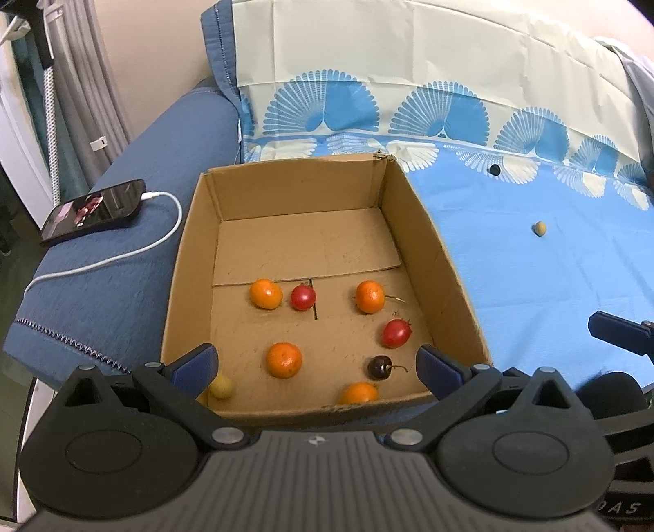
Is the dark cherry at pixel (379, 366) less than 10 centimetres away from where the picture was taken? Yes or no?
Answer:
No.
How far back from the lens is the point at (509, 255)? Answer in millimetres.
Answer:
~456 millimetres.
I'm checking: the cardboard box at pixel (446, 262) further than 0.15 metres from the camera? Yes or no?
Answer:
Yes.
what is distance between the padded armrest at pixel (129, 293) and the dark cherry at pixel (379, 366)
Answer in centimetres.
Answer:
~27.3 centimetres.
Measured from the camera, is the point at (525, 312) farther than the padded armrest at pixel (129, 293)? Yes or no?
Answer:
Yes.
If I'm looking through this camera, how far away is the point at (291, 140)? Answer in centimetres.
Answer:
~67.5 centimetres.
